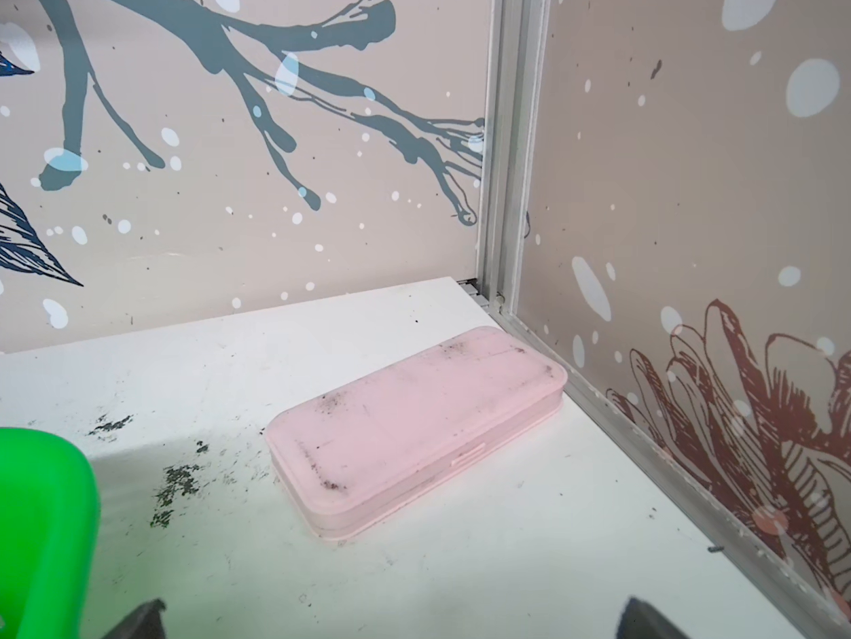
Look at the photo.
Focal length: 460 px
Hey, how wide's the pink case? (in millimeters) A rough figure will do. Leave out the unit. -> 88
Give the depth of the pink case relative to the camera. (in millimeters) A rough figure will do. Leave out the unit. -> 269
